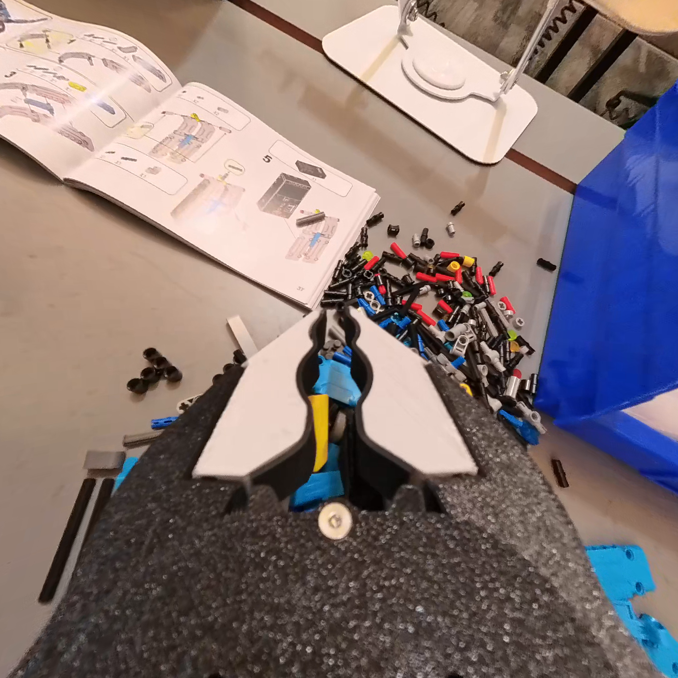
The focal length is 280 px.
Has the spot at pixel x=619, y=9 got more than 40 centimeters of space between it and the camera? no
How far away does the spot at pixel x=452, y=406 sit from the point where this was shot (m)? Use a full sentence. The range from the camera to the spot at pixel x=452, y=406 is 0.080 meters.
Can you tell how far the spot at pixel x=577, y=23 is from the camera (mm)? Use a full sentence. The distance from the camera to the spot at pixel x=577, y=23 is 1178 millimeters.
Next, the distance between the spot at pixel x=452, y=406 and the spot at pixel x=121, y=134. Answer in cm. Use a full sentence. The spot at pixel x=121, y=134 lies at a distance from the spot at pixel x=452, y=406 of about 28.3 centimeters.
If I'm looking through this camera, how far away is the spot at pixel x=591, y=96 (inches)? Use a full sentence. From the viewpoint of this photo, the spot at pixel x=591, y=96 is 71.0 inches away.
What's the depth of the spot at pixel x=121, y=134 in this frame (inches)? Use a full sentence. The spot at pixel x=121, y=134 is at a depth of 8.1 inches.
